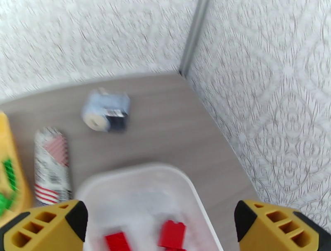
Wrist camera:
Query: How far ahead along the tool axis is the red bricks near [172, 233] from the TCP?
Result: around 61 mm
